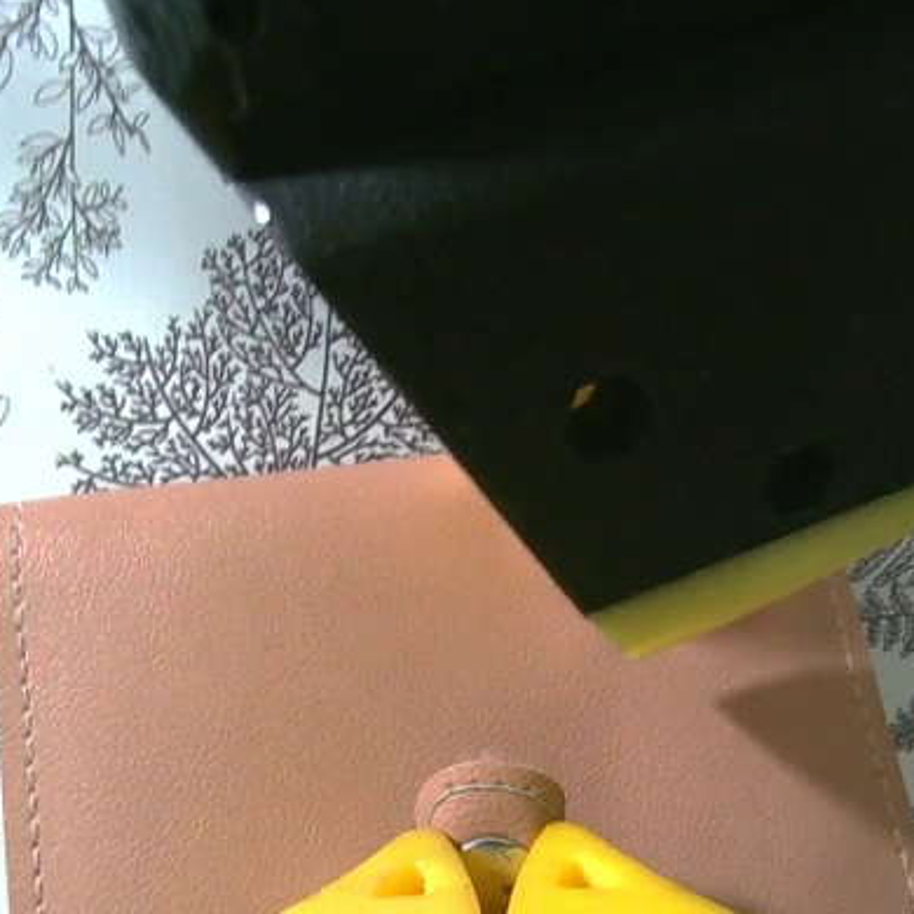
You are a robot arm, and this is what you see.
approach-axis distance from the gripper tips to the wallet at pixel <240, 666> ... 1.9 cm
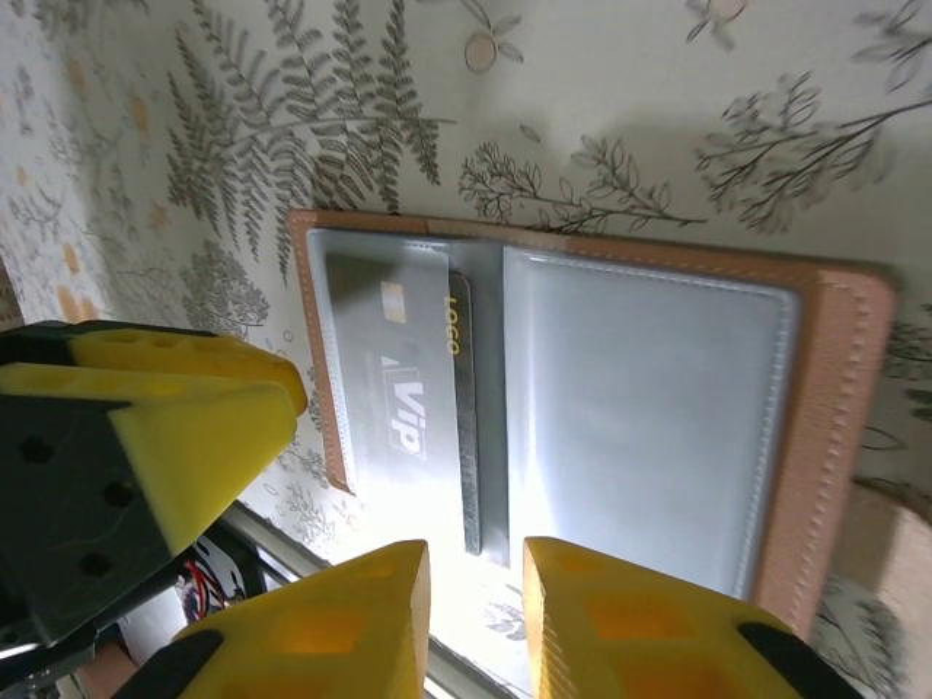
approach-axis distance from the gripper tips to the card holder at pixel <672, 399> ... 2.9 cm
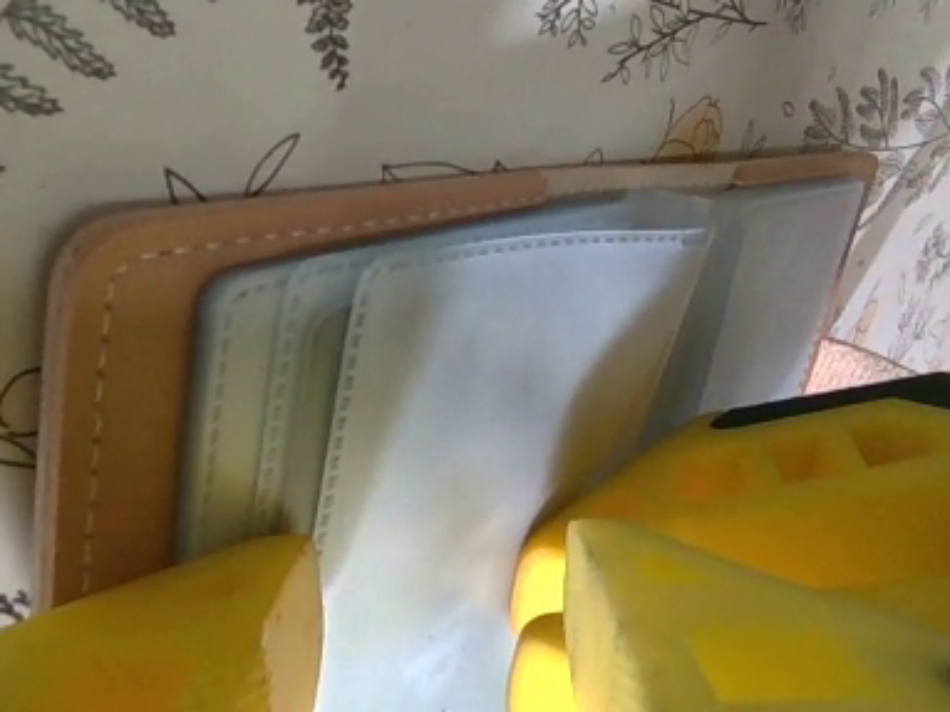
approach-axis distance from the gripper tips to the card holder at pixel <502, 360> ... 2.3 cm
